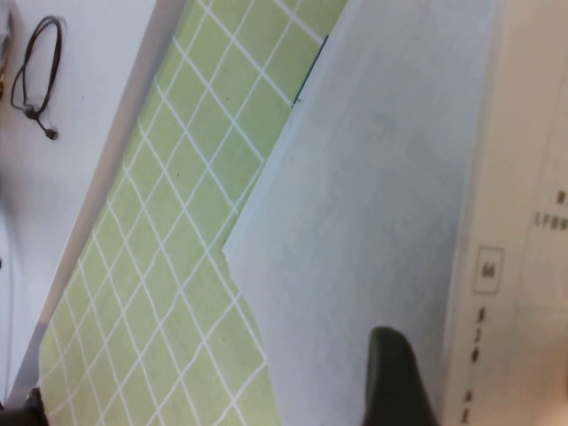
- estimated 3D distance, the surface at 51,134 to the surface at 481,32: 565mm
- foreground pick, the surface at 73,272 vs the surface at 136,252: the surface at 136,252
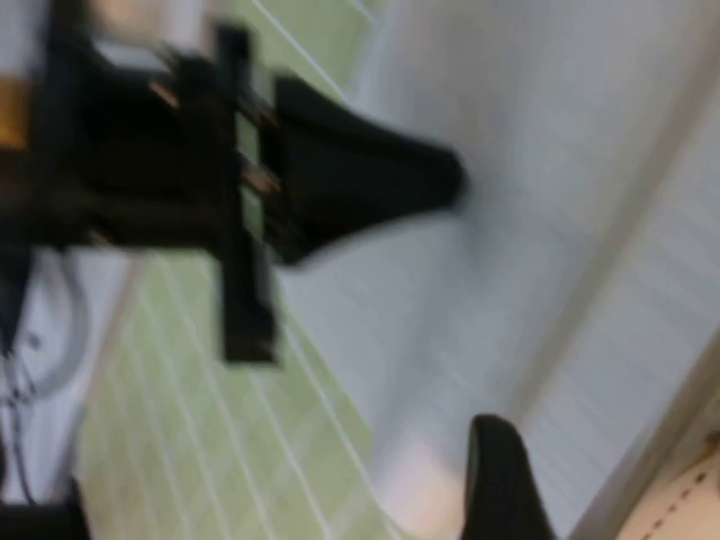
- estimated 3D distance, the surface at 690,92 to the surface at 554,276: 66mm
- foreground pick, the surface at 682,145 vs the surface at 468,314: the surface at 682,145
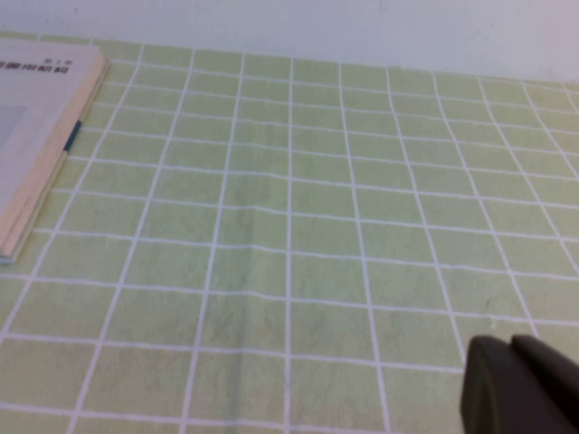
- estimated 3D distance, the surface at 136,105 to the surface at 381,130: 214mm
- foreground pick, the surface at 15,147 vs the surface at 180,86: the surface at 15,147
